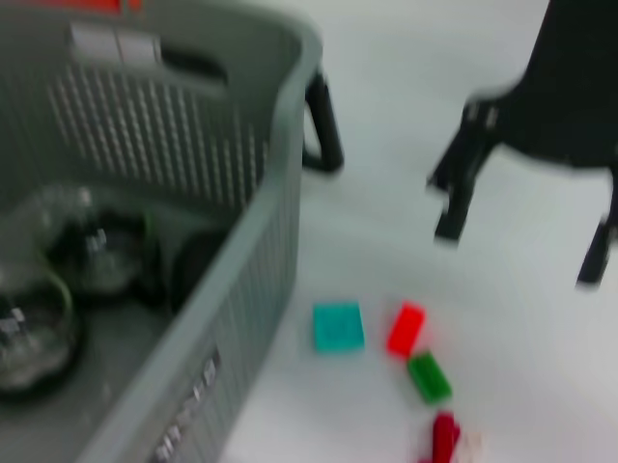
The depth of the red block near <406, 329> is 0.38 metres.
Taking its longest dimension, the red block near <406, 329> measures about 0.03 metres.
